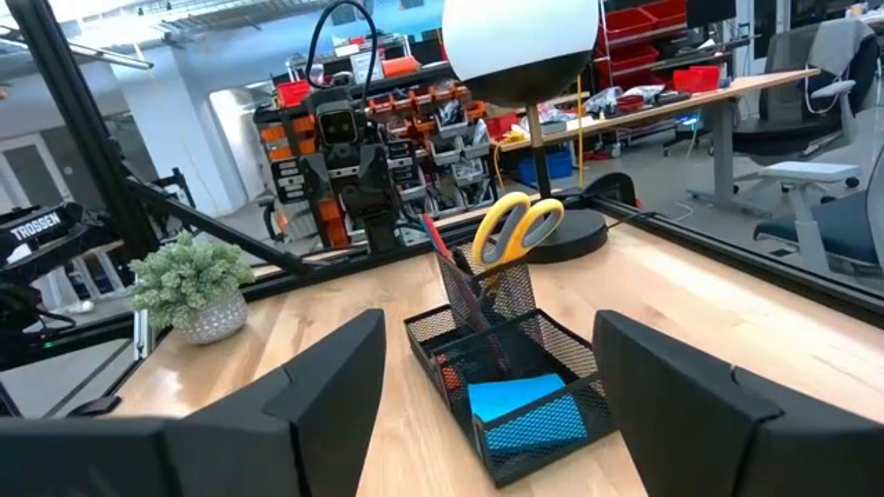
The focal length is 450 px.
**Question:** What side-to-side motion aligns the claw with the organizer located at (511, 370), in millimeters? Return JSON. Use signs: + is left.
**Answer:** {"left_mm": -49}

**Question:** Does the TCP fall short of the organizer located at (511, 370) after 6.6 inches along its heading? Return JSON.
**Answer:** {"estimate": true}

